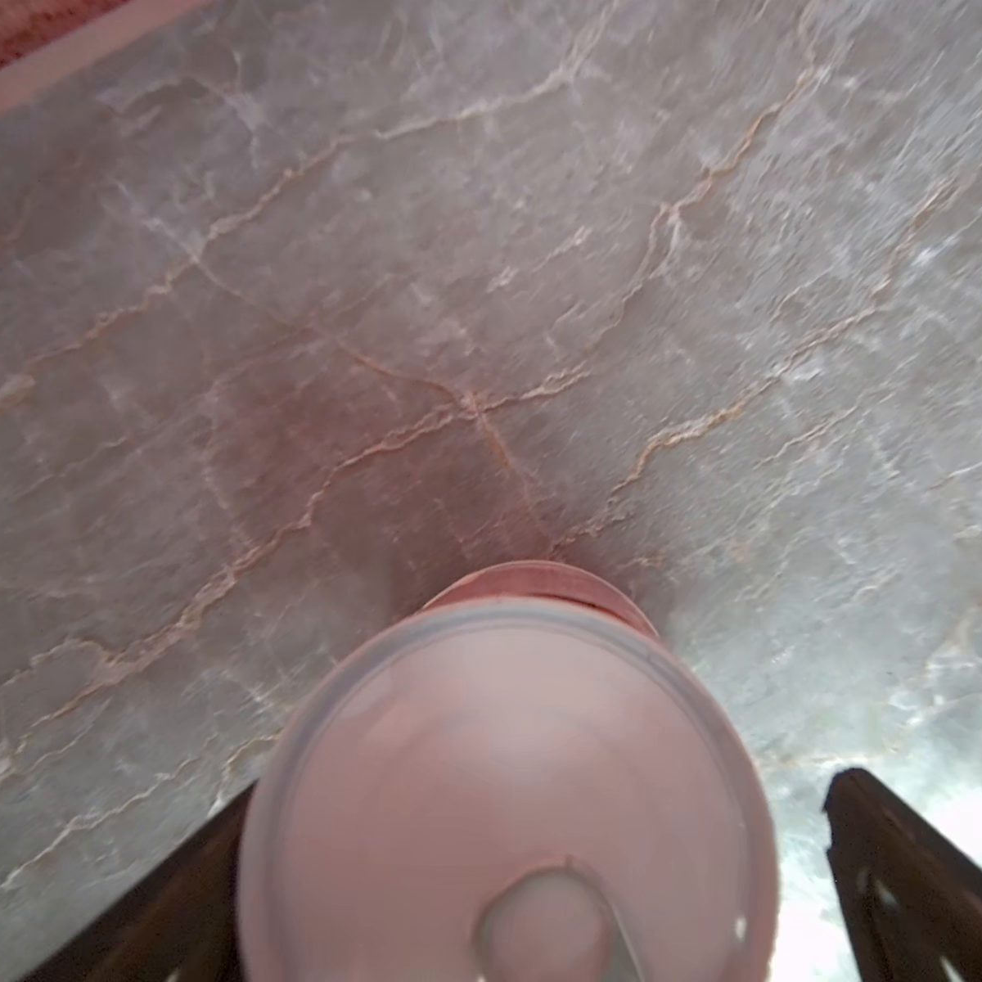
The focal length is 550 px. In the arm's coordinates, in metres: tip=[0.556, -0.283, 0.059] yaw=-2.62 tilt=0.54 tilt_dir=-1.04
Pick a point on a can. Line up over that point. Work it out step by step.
Can: at (505, 792)
Spot straight below the gripper: (562, 798)
Error right in the picture ≈ -0.008 m
Error up in the picture ≈ 0.009 m
Picture right, in the arm's axes = (cos(yaw), sin(yaw)) = (cos(-2.62), sin(-2.62)) = (-0.867, -0.498)
Picture up, in the arm's axes = (-sin(yaw), cos(yaw)) = (0.498, -0.867)
Move = error right × picture right + error up × picture up = -0.008 × (-0.867, -0.498) + 0.009 × (0.498, -0.867) = (0.011, -0.004) m
New position = tip + move = (0.556, -0.283) + (0.011, -0.004) = (0.567, -0.287) m
Distance to move = √(0.011² + (-0.004)²) = 0.012 m
Lined up before moving (within 0.02 m)? 0.012 < 0.02, so yes
